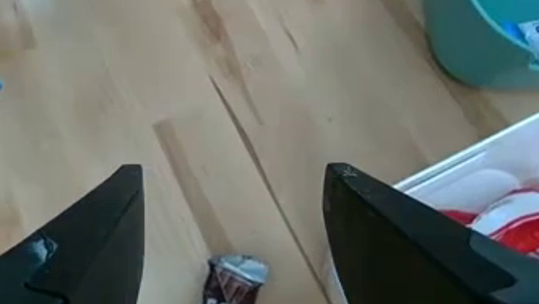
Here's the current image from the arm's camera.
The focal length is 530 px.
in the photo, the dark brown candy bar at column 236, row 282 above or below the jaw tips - below
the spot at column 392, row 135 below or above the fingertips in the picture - above
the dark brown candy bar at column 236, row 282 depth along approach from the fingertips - 0.122 metres
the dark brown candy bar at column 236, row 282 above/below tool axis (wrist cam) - 0.123 metres down
